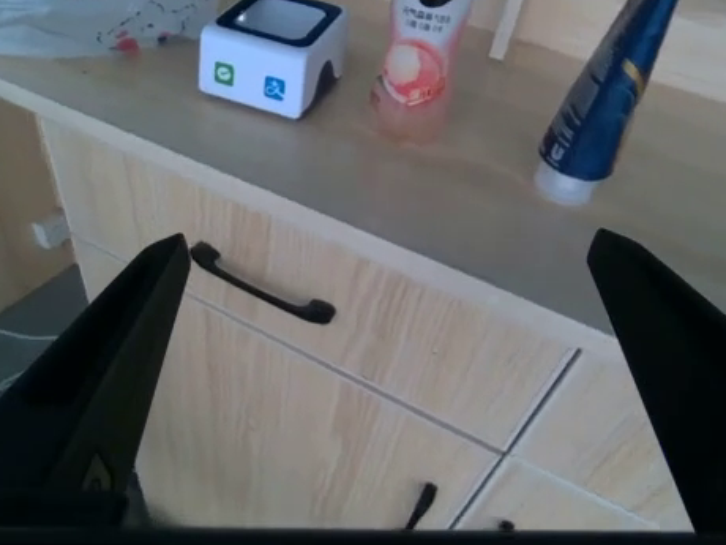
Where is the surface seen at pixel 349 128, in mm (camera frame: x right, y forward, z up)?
(-11, 443, 123)

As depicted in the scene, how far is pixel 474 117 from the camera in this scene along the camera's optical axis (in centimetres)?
48.8

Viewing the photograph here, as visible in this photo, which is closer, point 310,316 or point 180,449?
point 310,316

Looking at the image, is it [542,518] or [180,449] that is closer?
[542,518]

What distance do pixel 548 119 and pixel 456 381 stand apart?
28.6cm

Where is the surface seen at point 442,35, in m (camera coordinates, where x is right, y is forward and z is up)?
(0.055, 0.356, 0.164)

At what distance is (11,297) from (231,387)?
119.2cm

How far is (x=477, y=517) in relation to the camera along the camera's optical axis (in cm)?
47.0

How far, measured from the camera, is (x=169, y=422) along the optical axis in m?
0.703

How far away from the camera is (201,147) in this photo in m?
0.386

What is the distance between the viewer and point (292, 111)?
1.383ft

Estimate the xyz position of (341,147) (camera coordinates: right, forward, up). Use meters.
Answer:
(-0.017, 0.419, 0.101)

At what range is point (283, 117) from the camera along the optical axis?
438mm

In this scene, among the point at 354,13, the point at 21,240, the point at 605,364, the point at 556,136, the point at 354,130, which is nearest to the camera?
the point at 605,364

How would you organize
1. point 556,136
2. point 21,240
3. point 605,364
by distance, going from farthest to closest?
point 21,240, point 556,136, point 605,364

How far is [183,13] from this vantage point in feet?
1.548

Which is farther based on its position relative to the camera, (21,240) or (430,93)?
(21,240)

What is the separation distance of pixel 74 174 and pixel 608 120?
413mm

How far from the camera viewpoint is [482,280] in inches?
13.05

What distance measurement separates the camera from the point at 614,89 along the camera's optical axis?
296 mm

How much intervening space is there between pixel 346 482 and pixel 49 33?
0.492 metres

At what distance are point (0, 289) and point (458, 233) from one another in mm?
1434

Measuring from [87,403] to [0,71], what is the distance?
0.466 metres
